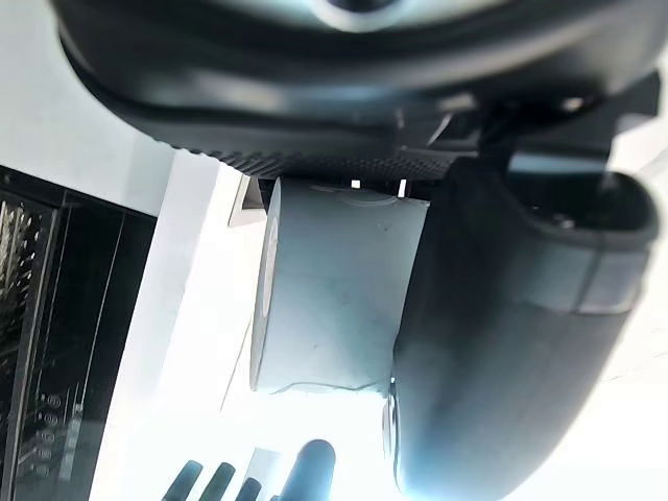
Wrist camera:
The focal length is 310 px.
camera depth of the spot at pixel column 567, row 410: 52 millimetres.
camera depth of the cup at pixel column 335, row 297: 86 millimetres.
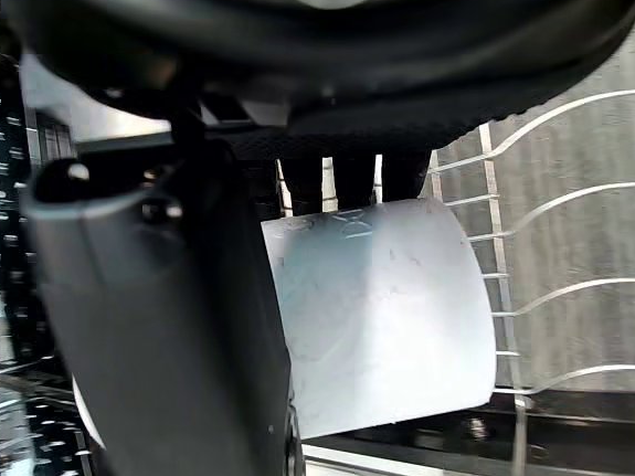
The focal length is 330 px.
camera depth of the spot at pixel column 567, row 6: 45 millimetres.
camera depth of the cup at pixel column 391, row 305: 83 millimetres.
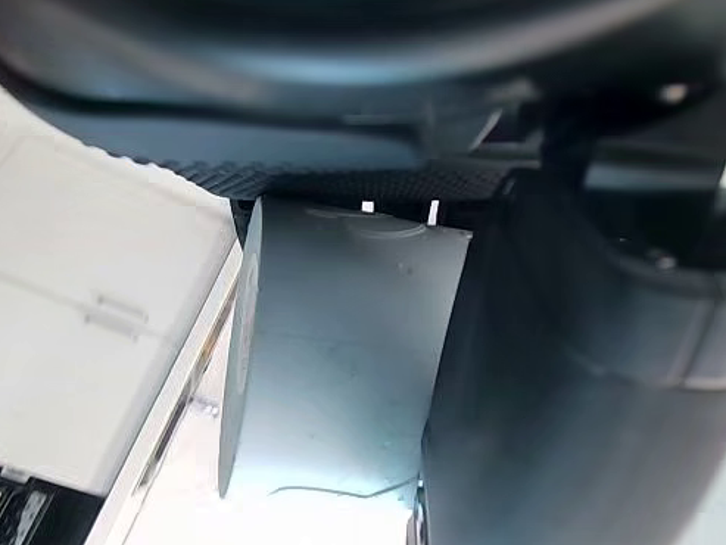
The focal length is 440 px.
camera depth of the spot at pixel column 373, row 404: 79 millimetres.
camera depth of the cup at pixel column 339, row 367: 79 millimetres.
